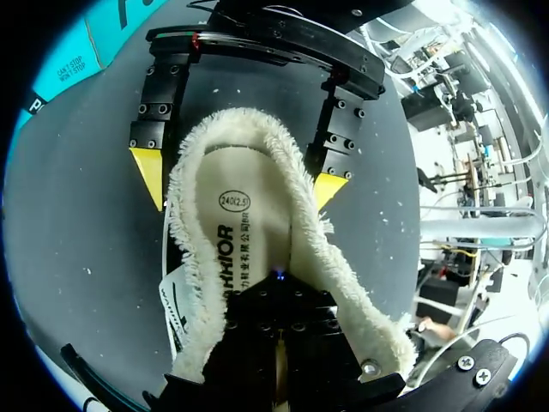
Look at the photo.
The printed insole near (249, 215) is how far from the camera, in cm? 9.7 centimetres.
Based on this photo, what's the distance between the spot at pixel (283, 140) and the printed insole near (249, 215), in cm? 4.4 centimetres.
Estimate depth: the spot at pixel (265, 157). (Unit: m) 0.097 metres.
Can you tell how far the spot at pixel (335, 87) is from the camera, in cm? 7.5 centimetres.
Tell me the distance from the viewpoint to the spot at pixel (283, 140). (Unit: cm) 9.1 centimetres.
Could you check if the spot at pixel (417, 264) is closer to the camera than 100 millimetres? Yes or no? No.
